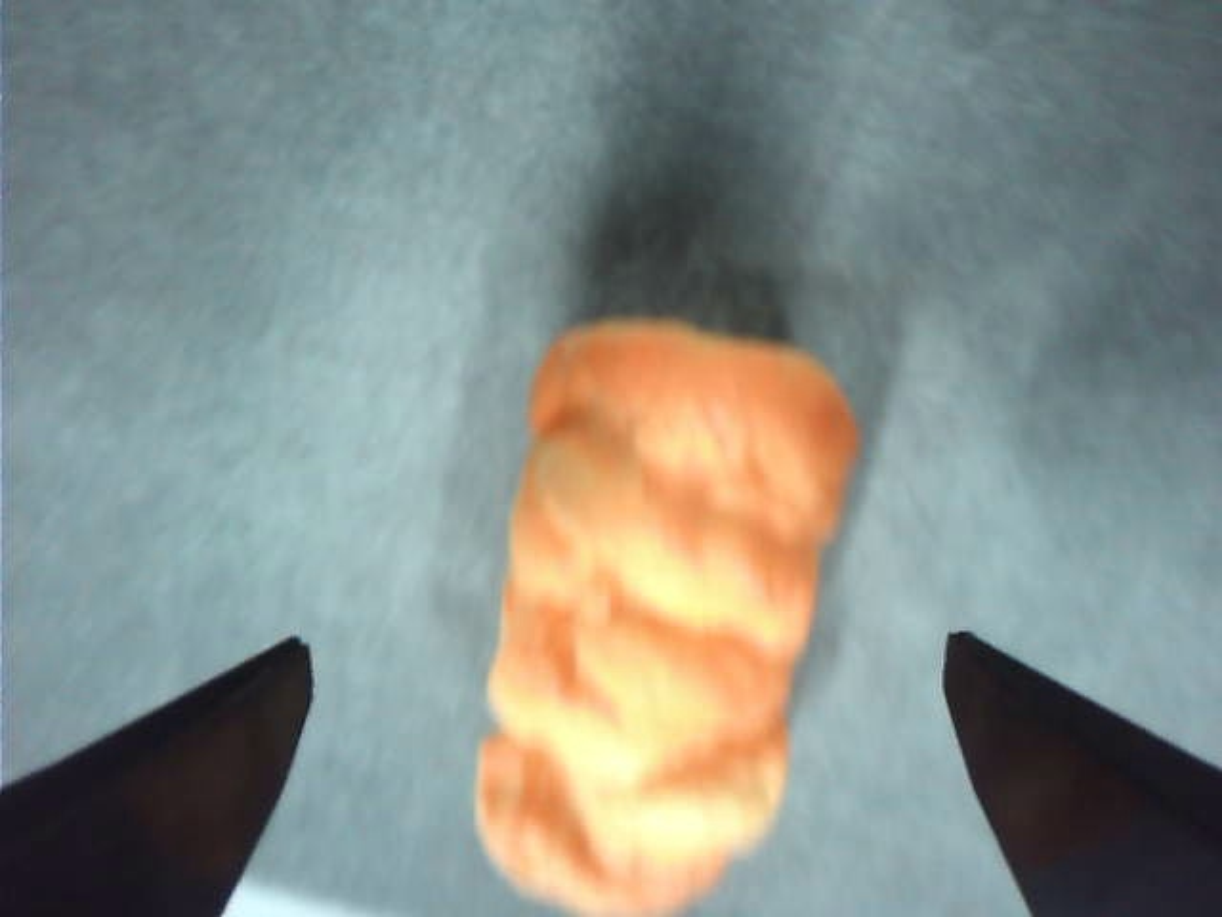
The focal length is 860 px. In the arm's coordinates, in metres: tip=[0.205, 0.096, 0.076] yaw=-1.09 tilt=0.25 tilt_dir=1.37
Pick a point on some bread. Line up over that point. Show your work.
Bread: pixel (684, 476)
Spot straight below the gripper: (653, 614)
Offset right in the picture ≈ 0.004 m
Offset up in the picture ≈ 0.023 m
Picture right, in the arm's axes = (cos(yaw), sin(yaw)) = (cos(-1.09), sin(-1.09)) = (0.462, -0.887)
Picture up, in the arm's axes = (-sin(yaw), cos(yaw)) = (0.887, 0.462)
Move = offset right · picture right + offset up · picture up = 0.004 · (0.462, -0.887) + 0.023 · (0.887, 0.462) = (0.022, 0.007) m
Goal = tip + move = (0.205, 0.096) + (0.022, 0.007) = (0.227, 0.103) m
Distance to move = √(0.022² + 0.007²) = 0.023 m
Lined up to begin with (within 0.02 m)? 0.023 ≥ 0.02, so no
